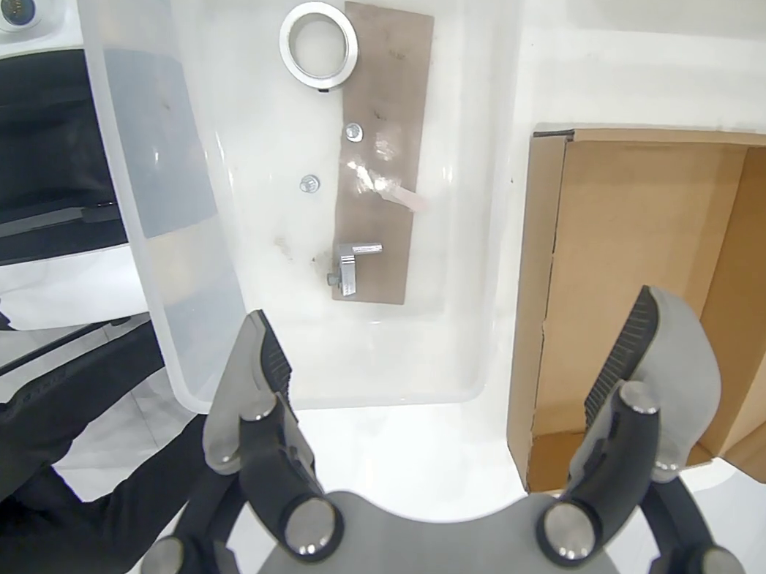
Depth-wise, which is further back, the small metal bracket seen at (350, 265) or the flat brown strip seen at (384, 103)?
The small metal bracket
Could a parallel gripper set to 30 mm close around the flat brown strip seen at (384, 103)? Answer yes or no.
No
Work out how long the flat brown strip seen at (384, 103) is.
215 mm
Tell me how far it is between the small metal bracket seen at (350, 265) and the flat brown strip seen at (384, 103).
125 mm
